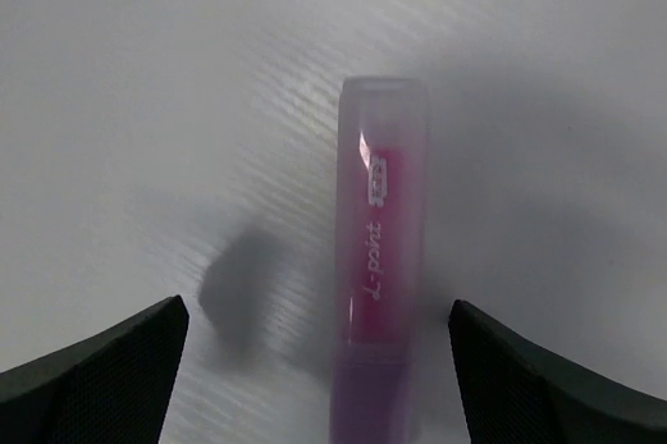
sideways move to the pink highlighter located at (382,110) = 1.8cm right
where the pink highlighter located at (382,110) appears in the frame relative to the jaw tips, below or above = above
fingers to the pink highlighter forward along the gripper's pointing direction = 3.1cm
